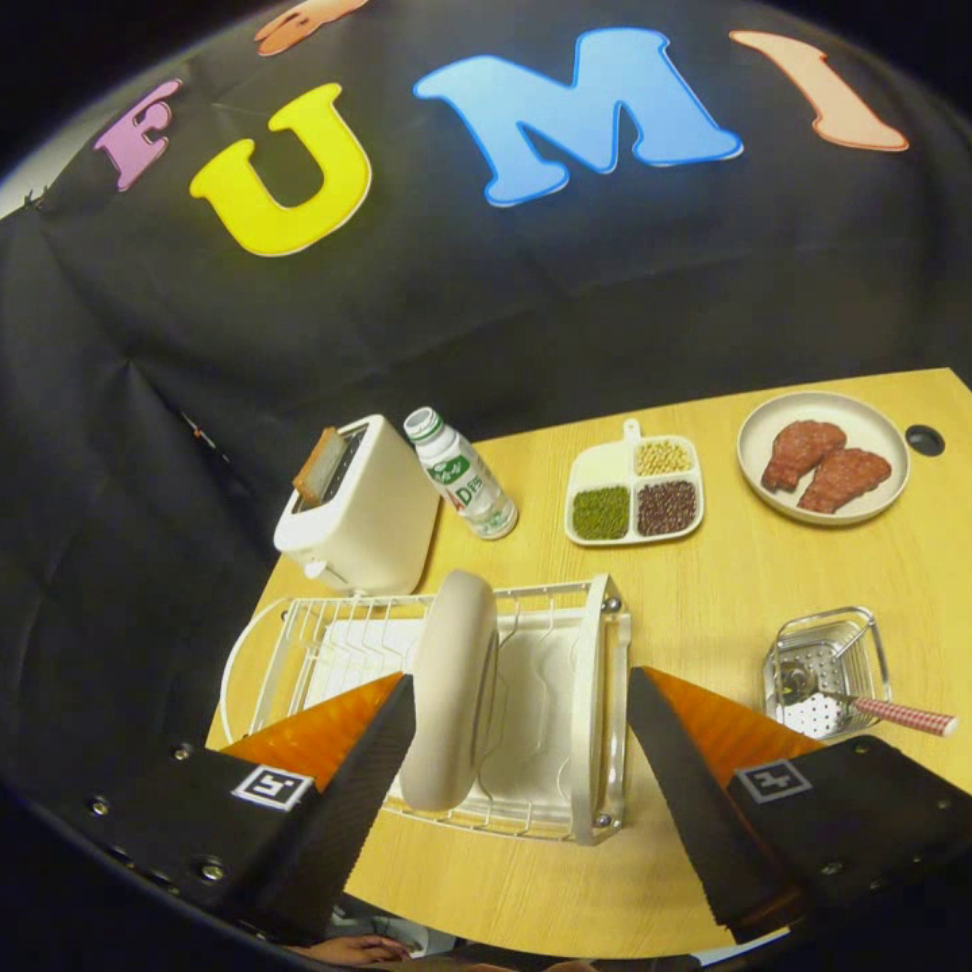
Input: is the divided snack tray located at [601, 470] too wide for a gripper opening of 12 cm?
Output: Yes
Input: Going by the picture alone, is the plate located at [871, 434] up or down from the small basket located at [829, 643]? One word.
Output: Up
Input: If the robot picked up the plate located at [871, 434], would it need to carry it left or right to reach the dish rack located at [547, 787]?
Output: Left
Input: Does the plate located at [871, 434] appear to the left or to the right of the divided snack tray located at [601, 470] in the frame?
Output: Right
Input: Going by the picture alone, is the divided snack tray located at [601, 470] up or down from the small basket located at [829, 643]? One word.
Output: Up
